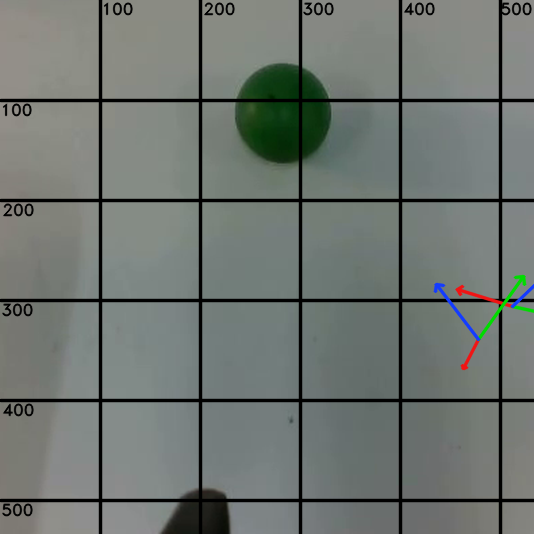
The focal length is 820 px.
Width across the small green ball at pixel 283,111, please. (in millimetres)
approx. 43 millimeters
